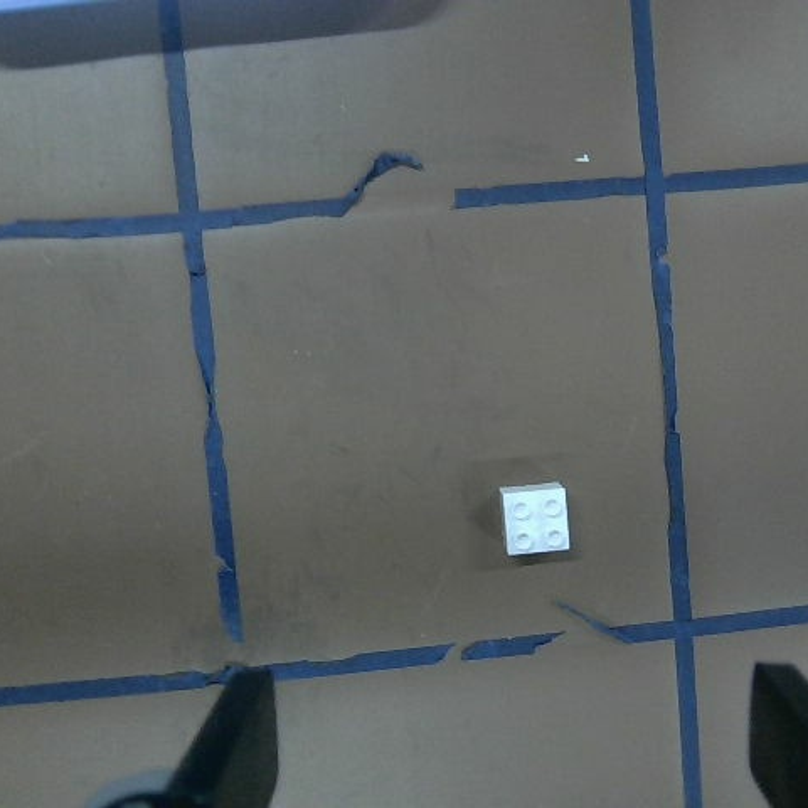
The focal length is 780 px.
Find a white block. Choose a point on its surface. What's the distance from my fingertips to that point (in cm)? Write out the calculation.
Where the fingertips would meet: at (508, 685), depth ≈ 16.0 cm
White block: at (536, 509), depth ≈ 39.0 cm
Ahead = object depth - fingertip depth = 39.0 - 16.0 = 23.0 cm
Right of the fingertips ≈ 3.0 cm
Down from the fingertips ≈ -0.5 cm
Total distance = √(ahead² + right² + down²) = √(23.0² + 3.0² + (-0.5)²) = 23.2 cm
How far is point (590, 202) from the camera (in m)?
0.403
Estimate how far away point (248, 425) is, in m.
0.402
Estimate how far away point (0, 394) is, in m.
0.396
